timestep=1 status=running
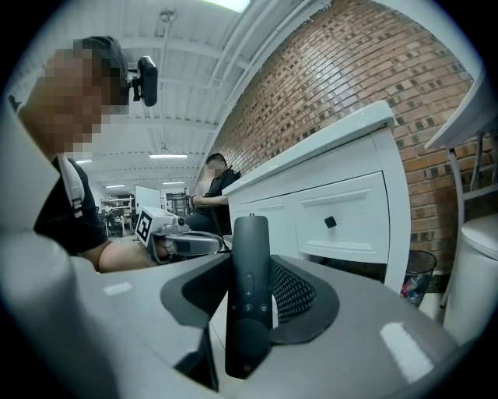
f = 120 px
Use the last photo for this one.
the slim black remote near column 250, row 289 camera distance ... 0.085 m
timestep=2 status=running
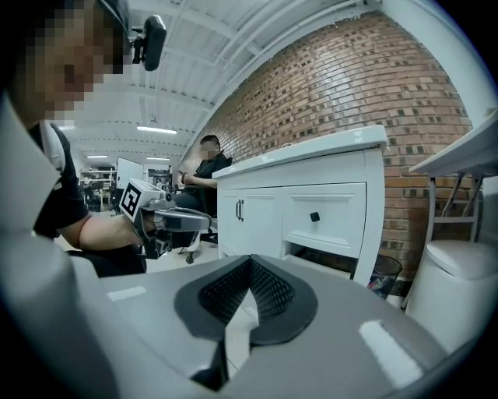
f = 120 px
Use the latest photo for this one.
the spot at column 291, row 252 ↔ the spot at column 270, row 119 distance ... 1.185 m
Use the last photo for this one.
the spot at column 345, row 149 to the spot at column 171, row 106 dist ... 3.988 m
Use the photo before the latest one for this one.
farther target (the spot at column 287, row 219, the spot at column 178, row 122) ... the spot at column 178, row 122
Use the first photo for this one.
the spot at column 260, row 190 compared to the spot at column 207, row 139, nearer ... the spot at column 260, row 190
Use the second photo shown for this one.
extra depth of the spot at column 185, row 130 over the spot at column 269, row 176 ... 3.096 m
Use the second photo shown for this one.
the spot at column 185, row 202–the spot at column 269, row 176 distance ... 0.783 m
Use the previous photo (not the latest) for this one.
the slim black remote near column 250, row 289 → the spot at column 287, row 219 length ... 0.384 m
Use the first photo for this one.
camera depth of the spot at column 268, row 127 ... 1.116 m
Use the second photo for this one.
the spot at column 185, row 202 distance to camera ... 0.932 m
